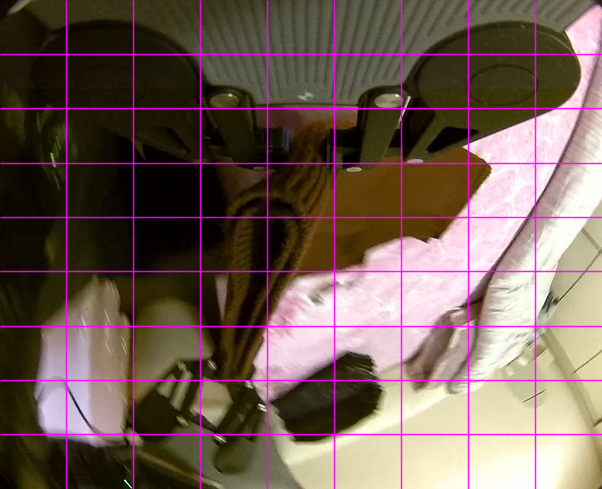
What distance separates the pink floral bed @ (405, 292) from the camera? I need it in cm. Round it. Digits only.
65

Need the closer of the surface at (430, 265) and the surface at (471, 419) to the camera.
surface at (430, 265)

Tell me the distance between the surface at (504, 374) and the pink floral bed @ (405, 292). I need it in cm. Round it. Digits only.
145

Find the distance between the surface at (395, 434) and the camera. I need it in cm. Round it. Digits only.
115

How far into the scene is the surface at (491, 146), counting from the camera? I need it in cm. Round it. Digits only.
39

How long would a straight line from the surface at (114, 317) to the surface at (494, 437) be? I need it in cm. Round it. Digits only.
198

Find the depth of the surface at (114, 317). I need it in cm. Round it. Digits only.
80

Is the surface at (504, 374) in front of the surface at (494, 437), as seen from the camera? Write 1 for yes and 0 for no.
0

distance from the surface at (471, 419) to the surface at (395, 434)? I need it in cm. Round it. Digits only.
49

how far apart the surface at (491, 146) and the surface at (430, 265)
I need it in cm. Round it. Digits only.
30

